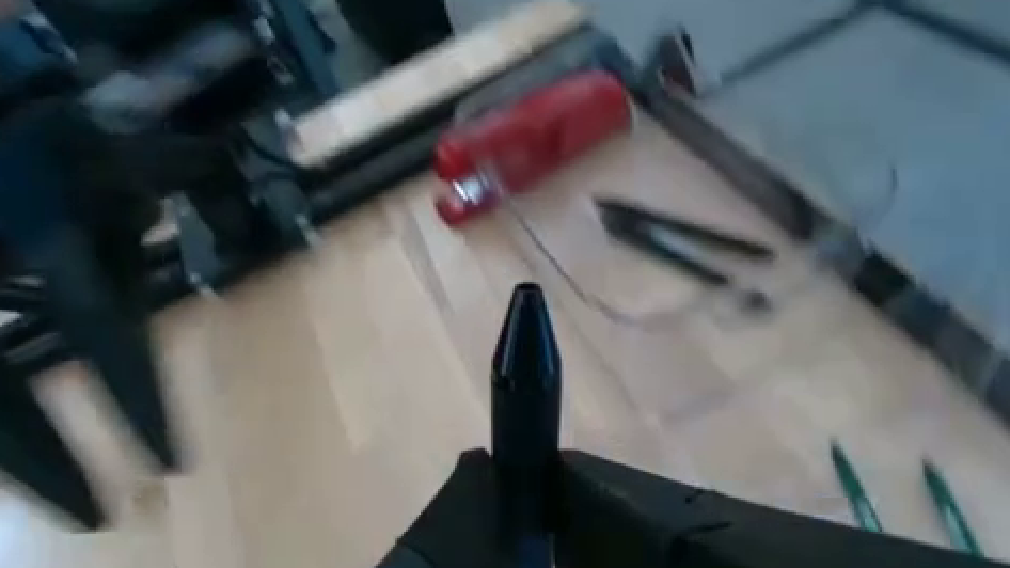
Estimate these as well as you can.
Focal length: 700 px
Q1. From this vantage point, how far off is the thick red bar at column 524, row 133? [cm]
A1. 55.7 centimetres

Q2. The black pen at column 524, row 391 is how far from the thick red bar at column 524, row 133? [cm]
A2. 49.9 centimetres

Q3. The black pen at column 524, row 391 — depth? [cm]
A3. 9.8 centimetres

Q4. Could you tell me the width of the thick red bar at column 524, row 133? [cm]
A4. 6.5 centimetres

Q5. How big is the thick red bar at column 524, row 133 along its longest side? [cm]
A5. 16.9 centimetres

